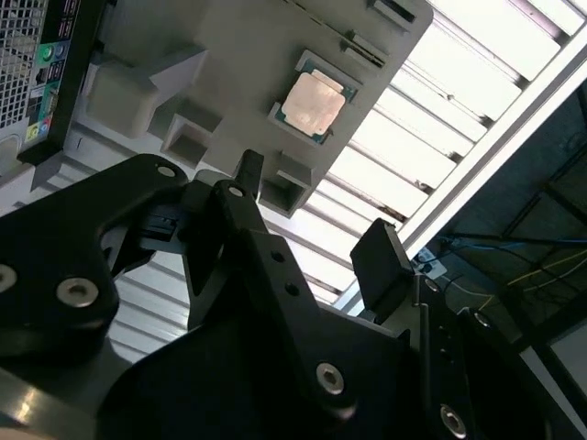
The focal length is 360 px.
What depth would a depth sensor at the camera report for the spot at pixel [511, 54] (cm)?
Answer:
29.5 cm
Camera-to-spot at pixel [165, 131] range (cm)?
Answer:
33.2 cm
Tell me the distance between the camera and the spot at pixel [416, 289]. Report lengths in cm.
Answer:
11.1 cm
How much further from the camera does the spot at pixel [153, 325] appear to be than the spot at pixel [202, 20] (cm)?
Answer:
18.9 cm
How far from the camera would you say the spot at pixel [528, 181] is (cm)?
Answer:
121.9 cm
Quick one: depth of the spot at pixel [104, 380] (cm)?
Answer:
5.7 cm
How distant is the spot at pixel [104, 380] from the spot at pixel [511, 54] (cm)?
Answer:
35.5 cm
